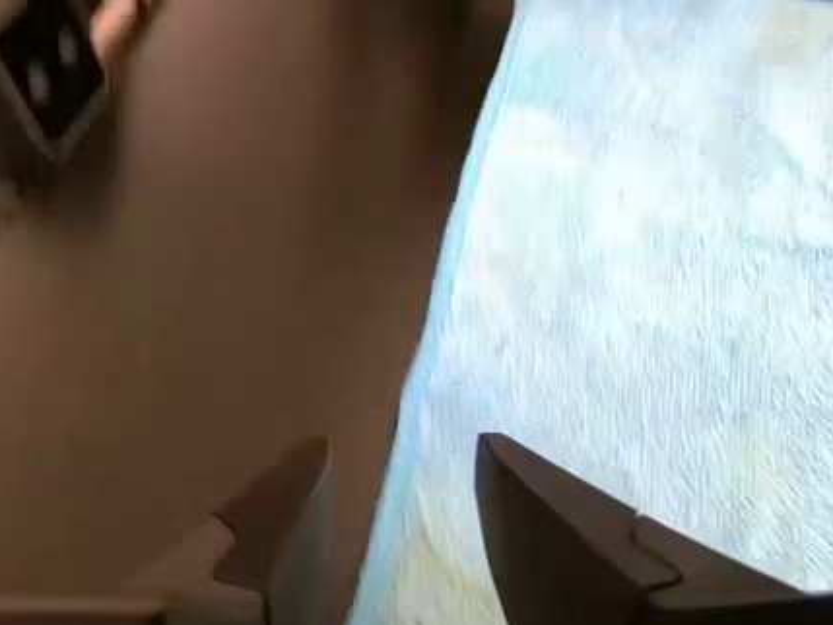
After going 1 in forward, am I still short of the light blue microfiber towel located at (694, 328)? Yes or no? yes
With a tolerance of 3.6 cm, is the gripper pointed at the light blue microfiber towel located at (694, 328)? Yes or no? no
